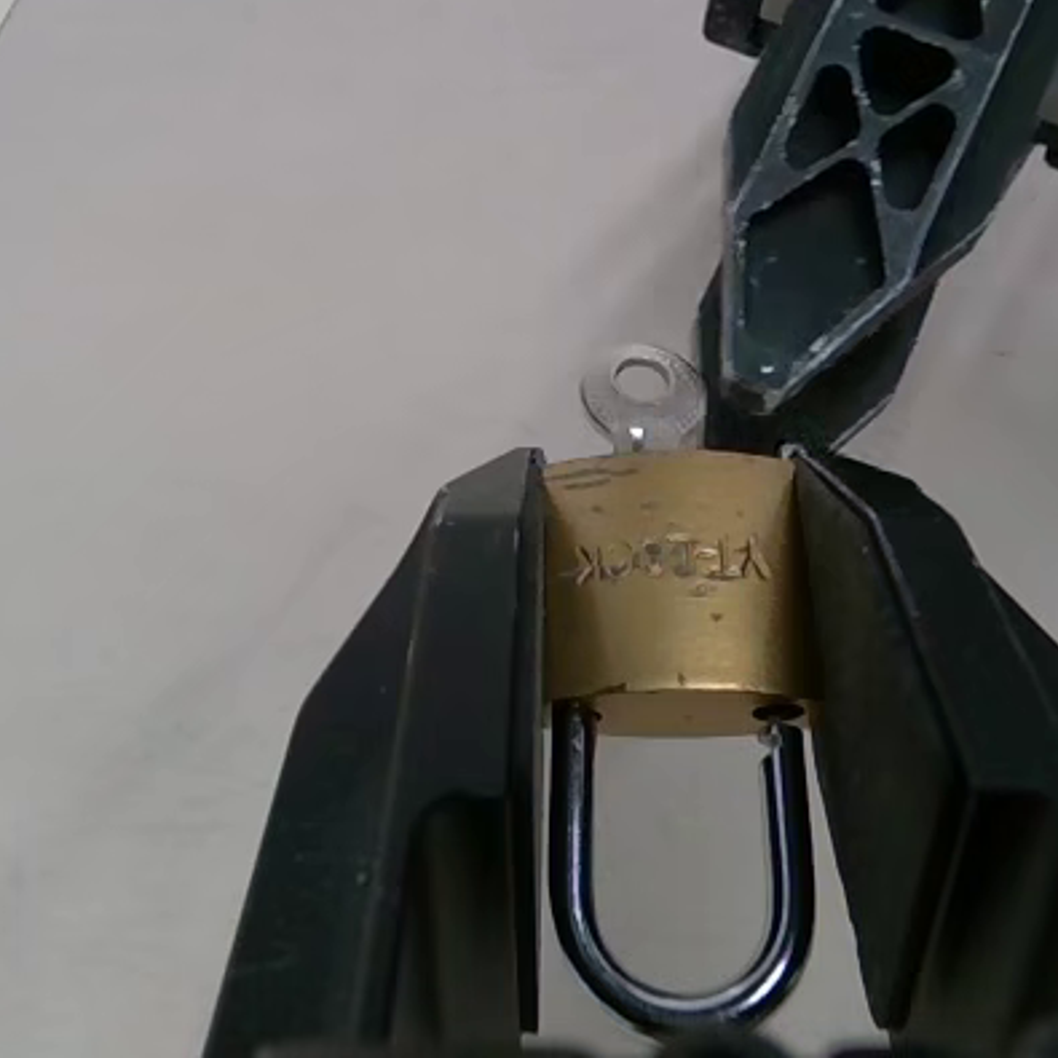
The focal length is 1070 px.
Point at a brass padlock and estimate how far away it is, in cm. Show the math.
Location: (670, 547)
Opposite edges: (678, 454), (682, 735)
Size in pixels = √((682 - 678)² + (735 - 454)²) = 281 px
True size ≈ 2.5 cm
Distance from the camera = focal length · true size / size in pixels = 1070 · 2.5 / 281 = 9.5 cm
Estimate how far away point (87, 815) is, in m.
0.195
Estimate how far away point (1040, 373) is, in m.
0.232
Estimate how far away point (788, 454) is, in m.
0.100
